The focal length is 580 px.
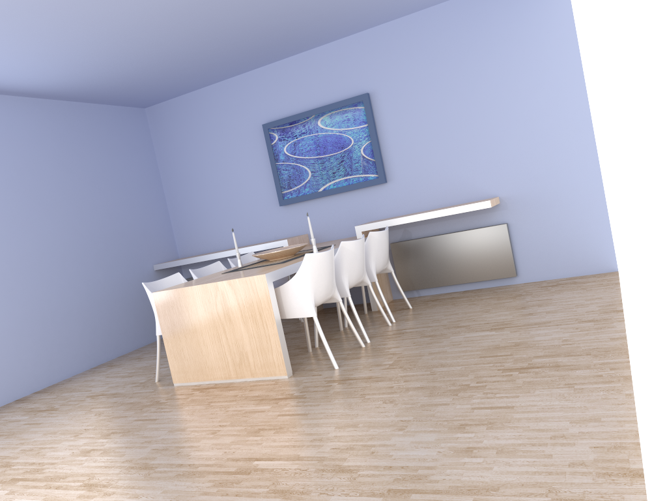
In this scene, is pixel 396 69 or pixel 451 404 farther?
pixel 396 69

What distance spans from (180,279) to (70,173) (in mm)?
1970

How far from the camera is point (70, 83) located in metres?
5.42

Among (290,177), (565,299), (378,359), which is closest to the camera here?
(378,359)

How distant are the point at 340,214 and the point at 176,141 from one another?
7.45ft

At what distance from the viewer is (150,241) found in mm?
6704

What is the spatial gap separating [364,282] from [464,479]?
9.15ft

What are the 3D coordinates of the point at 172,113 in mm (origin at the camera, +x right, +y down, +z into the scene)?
(-1902, -1618, 6815)

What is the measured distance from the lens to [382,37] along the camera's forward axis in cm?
562

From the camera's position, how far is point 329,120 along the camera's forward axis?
5914 millimetres

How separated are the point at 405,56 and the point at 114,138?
131 inches

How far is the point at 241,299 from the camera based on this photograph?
12.9ft

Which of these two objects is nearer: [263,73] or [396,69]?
[396,69]

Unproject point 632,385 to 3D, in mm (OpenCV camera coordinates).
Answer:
(1335, 604, 2582)

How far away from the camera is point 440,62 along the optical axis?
5431mm

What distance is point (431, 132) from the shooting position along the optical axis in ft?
18.3

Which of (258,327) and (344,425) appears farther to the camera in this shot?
(258,327)

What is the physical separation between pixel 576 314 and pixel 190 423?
2630 millimetres

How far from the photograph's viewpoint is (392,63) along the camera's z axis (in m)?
5.62

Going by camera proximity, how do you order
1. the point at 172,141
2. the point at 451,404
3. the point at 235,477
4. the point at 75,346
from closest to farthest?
1. the point at 235,477
2. the point at 451,404
3. the point at 75,346
4. the point at 172,141

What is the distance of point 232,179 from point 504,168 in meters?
3.01

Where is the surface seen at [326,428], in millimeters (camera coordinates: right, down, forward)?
(-34, 874, 2835)

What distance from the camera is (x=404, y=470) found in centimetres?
224
